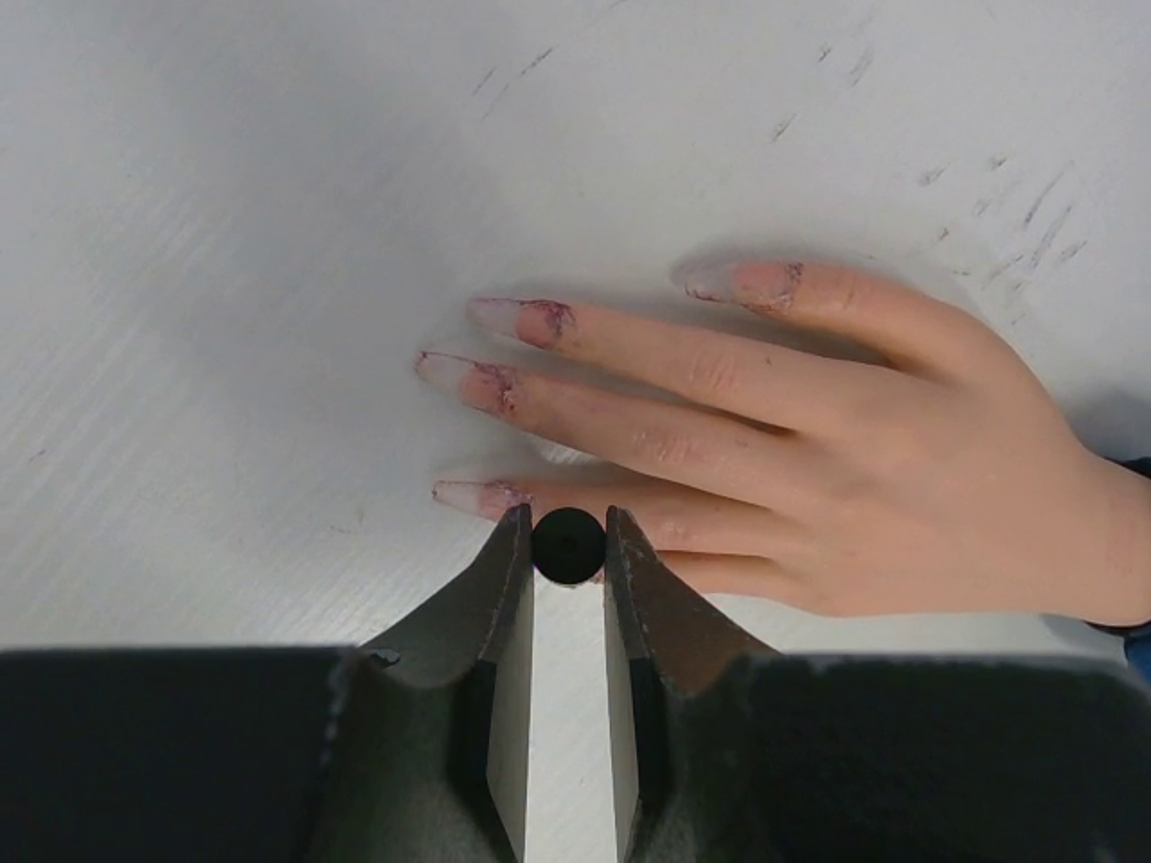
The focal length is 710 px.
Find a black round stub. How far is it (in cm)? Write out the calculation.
Pixel: (569, 540)
Edges: (569, 507), (569, 585)
Span in the image = 585 - 507 = 78 px
Actual span ≈ 1.5 cm
Distance from the camera = focal length × actual span / span in the image = 710 × 1.5 / 78 = 13.7 cm
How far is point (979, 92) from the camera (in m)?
0.187
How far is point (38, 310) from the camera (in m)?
0.145
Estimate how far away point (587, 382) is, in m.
0.175
